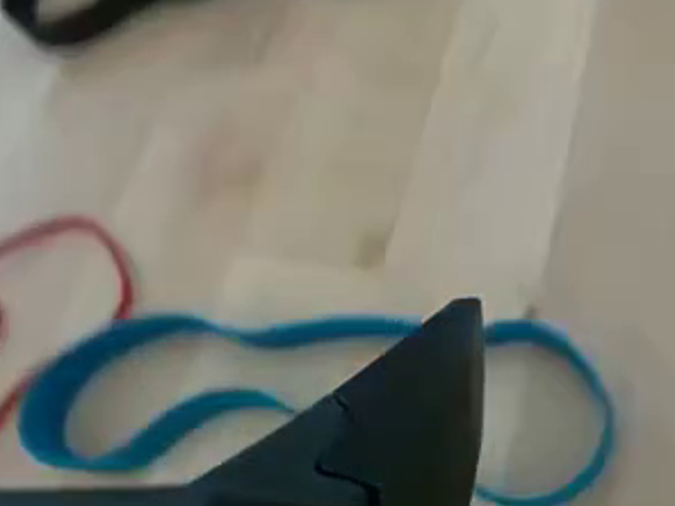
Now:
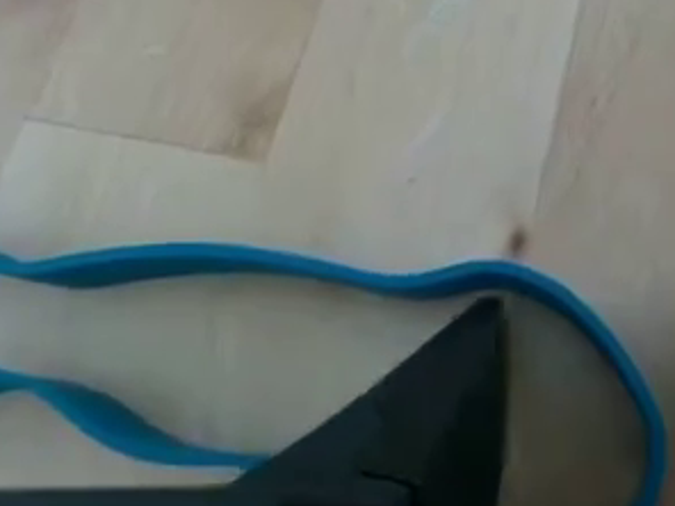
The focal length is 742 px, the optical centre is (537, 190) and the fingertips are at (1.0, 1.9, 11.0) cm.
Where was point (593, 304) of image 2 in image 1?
[579, 342]
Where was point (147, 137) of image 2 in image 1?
[309, 260]
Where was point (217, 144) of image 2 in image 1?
[352, 261]
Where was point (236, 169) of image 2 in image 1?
[364, 274]
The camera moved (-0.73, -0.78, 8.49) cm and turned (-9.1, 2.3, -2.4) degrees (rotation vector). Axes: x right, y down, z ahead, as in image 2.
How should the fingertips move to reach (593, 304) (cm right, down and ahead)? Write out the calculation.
In image 1: (579, 342)
Lens distortion: small
With the camera's turn undone = (579, 342) rotated by (9.1, -2.3, 2.4) degrees = (545, 223)
Disparity in y = 223 - 304 = -81 px
Pixels from centre = 223 - 190 = 33 px
Depth = (focal length * move down - pixels from centre * move ahead) / disparity = (742 * (-0.78) - 33 * 8.49) / (-81) = (-578.76 - 280.17) / (-81) = -858.93 / (-81) = 10.6 cm
Right of the camera = (x - centre x) * depth / focal length = (593 - 537) * 10.6 / 742 = 0.8 cm
Down from the camera = (y - centre y) * depth / focal length = (304 - 190) * 10.6 / 742 = 1.6 cm
From the fingertips = (right, down, depth) - fingertips = (0.8, 1.6, 10.6) - (1.0, 1.9, 11.0) = (-0.2, -0.3, -0.4) cm
Between the fingers? yes
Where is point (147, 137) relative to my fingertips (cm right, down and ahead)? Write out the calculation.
In image 1: (309, 260)
Lens distortion: small
With the camera's turn undone = (309, 260) rotated by (9.1, -2.3, 2.4) degrees = (276, 132)
Disparity in x = 276 - 147 = 129 px
Pixels from centre = 276 - 537 = -261 px
Depth = (focal length * move right - pixels from centre * move ahead) / disparity = (742 * (-0.73) - (-261) * 8.49) / 129 = (-541.66 - (-2215.89)) / 129 = 1674.23 / 129 = 13.0 cm
Right of the camera = (x - centre x) * depth / focal length = (147 - 537) * 13.0 / 742 = -6.8 cm
Down from the camera = (y - centre y) * depth / focal length = (137 - 190) * 13.0 / 742 = -0.9 cm
From the fingertips = (right, down, depth) - fingertips = (-6.8, -0.9, 13.0) - (1.0, 1.9, 11.0) = (-7.8, -2.8, 2.0) cm
Between the fingers? no
